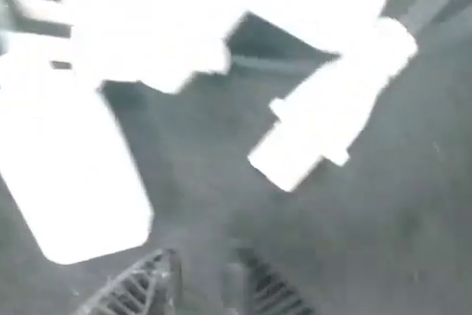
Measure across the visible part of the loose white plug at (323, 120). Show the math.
True span ≈ 5.7 cm
Endpoints: (258, 170), (416, 49)
Span in pixels = √((416 - 258)² + (170 - 49)²) = 199 px
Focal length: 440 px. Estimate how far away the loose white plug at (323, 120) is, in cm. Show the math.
Depth = focal length × true span / span in pixels = 440 × 5.7 / 199 = 12.6 cm
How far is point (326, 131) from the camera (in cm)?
12.4
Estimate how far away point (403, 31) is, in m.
0.12
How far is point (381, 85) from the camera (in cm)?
13.3
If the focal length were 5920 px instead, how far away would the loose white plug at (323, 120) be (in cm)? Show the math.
Depth = focal length × true span / span in pixels = 5920 × 5.7 / 199 = 169.6 cm
